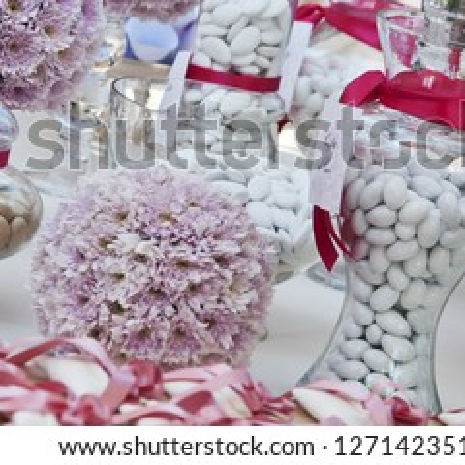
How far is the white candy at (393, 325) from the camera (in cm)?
156.4
